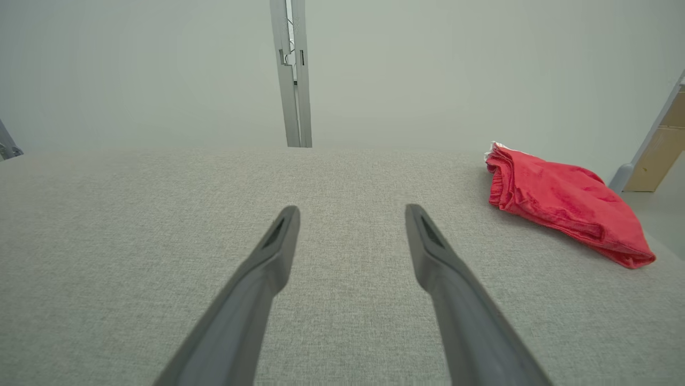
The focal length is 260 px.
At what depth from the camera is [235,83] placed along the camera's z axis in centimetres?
70.4

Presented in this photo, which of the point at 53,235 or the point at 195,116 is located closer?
the point at 53,235

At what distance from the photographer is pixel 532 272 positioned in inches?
9.34

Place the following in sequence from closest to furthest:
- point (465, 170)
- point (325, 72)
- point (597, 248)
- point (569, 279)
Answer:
point (569, 279)
point (597, 248)
point (465, 170)
point (325, 72)

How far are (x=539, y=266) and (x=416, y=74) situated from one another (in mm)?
565

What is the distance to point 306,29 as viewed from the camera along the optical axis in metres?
0.63

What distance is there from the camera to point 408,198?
1.069 ft

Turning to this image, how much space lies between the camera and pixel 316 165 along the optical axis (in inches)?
15.73

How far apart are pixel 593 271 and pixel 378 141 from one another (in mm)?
590

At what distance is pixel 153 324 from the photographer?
19.2cm

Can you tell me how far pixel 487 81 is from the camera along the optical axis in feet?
2.19

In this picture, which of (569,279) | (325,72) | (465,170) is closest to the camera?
(569,279)

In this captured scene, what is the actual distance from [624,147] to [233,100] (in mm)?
1131

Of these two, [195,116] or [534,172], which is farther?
[195,116]

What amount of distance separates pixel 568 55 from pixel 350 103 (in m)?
0.55

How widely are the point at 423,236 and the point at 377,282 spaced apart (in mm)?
149

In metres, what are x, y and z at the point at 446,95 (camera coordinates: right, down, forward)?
(0.275, -0.255, 0.693)

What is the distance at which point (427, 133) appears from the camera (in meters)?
0.75

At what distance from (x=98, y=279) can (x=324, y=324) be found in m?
0.20

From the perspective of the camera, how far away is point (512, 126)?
725 millimetres

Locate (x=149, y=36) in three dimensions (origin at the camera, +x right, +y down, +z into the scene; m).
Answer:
(-0.496, -0.398, 0.654)

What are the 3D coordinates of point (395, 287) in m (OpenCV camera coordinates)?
(0.044, 0.080, 0.220)

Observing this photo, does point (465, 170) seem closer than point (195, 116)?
Yes
